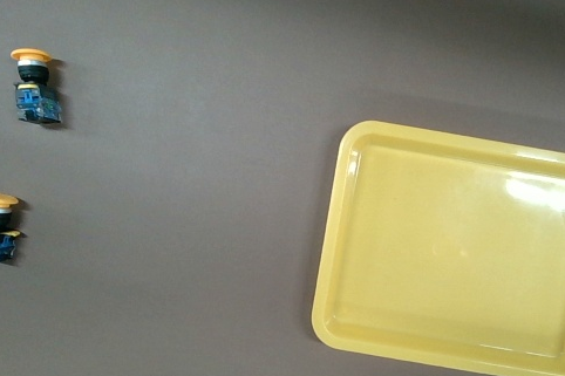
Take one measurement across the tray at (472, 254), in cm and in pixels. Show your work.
Physical span ≈ 26.7 cm
Edges: (450, 368), (489, 141)
Span in pixels = √((489 - 450)² + (368 - 141)²) = 230 px
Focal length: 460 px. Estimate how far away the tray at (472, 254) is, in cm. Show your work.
Depth = focal length · physical span / span in pixels = 460 · 26.7 / 230 = 53.4 cm
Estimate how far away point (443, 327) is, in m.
0.547
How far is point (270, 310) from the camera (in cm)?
54.9
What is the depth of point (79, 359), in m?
0.557
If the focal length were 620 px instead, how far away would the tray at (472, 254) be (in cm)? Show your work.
Depth = focal length · physical span / span in pixels = 620 · 26.7 / 230 = 72.0 cm
